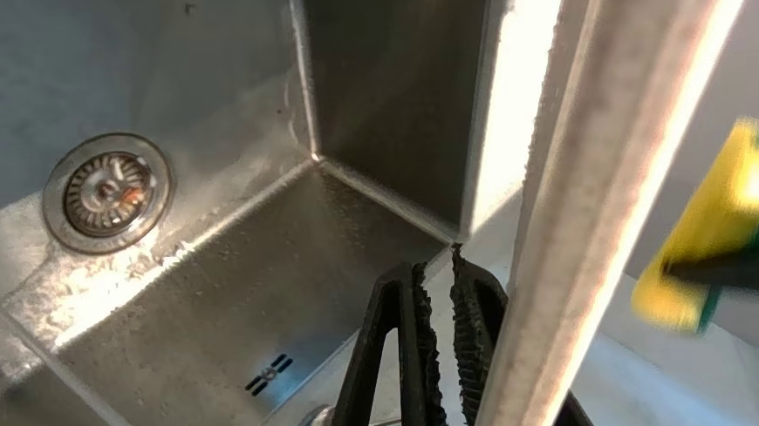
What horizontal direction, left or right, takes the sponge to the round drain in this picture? Left
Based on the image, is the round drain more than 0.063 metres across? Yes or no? Yes
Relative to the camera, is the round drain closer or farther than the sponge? Farther
